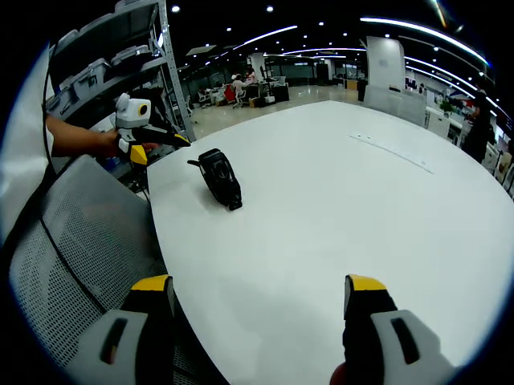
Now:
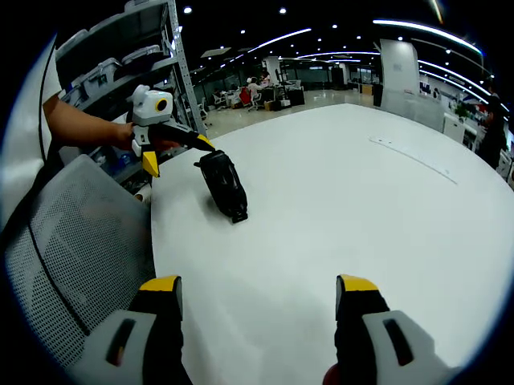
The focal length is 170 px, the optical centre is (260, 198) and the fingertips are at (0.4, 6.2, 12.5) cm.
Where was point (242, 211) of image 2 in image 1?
[238, 200]
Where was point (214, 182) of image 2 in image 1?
[212, 176]
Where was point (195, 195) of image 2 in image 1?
[191, 188]
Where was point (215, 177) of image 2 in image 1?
[214, 172]
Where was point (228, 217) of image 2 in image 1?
[225, 206]
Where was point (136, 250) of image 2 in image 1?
[142, 244]
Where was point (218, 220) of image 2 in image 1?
[215, 209]
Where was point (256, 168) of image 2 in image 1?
[247, 164]
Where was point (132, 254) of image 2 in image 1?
[138, 248]
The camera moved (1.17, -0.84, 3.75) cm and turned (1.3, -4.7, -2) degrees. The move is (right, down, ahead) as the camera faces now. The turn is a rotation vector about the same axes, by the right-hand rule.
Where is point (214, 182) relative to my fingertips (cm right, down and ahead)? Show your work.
In image 1: (212, 176)
Lens distortion: small
Without the rotation = (212, 176) rotated by (-1.3, 4.7, 2) degrees = (228, 179)
Parallax in x = 228 − 214 = 14 px
Pixels from centre = 228 − 260 = -32 px
Depth = (focal length × move right − pixels from centre × move ahead) ÷ parallax = (170 × 1.17 − (-32) × 3.75) ÷ 14 = (198.9 − (-120)) ÷ 14 = 318.9 ÷ 14 = 22.8 cm
Right of the camera ≈ -6.4 cm
Down from the camera ≈ -2.2 cm
Offset = (right, down, depth) − fingertips = (-6.4, -2.2, 22.8) − (0.4, 6.2, 12.5) = (-6.8, -8.4, 10.3) cm
Between the fingers? no
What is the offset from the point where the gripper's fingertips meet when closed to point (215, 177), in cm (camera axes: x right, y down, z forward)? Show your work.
In image 1: (214, 172)
Lens distortion: too large to triangulate
Estimated depth ≈ 23.0 cm
Right of the camera = (x − centre x) × depth ÷ focal length = (215 − 260) × 23.0 ÷ 170 = -6.1 cm
Down from the camera = (y − centre y) × depth ÷ focal length = (177 − 198) × 23.0 ÷ 170 = -2.8 cm
Offset = (right, down, depth) − fingertips = (-6.1, -2.8, 23.0) − (0.4, 6.2, 12.5) = (-6.5, -9.0, 10.5) cm
Between the fingers? no
